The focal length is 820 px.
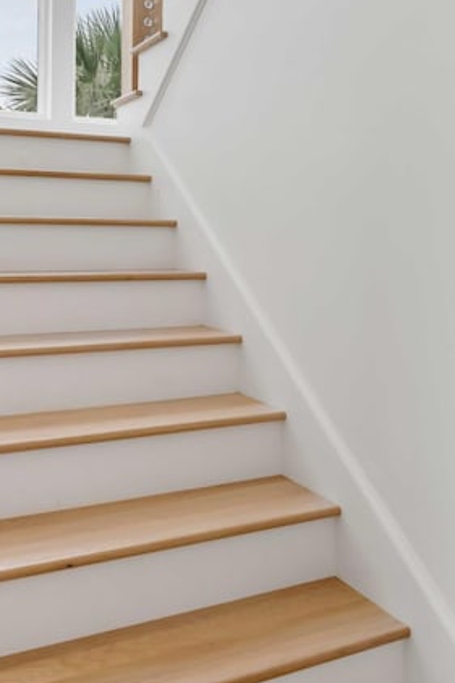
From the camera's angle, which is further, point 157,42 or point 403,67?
point 157,42

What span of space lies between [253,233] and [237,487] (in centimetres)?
69

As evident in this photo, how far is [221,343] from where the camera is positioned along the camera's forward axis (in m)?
2.31

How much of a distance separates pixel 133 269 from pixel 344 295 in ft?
3.20

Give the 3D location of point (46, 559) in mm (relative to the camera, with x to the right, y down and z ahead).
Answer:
(-338, 396, 1603)

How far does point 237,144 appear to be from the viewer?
2.34 meters

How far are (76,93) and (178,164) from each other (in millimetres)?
1702

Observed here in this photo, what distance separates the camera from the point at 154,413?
6.78ft

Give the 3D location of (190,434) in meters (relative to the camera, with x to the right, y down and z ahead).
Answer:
(-0.09, 0.21, 2.01)

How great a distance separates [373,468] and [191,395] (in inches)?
24.2

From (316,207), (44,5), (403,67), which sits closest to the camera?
(403,67)

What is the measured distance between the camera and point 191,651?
164cm

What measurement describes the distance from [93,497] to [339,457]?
56 centimetres

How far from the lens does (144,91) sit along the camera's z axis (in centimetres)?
294

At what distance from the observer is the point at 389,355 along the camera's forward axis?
5.73 feet

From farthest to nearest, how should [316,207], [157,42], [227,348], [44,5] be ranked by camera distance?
[44,5]
[157,42]
[227,348]
[316,207]

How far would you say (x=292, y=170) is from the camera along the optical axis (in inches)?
81.2

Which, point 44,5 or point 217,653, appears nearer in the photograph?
point 217,653

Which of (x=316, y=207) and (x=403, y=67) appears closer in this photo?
(x=403, y=67)

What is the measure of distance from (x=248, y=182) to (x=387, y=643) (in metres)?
1.21

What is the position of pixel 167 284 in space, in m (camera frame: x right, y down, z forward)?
(-0.18, -0.18, 2.46)

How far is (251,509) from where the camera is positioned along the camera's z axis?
191 cm

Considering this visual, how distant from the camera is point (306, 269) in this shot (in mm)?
2033
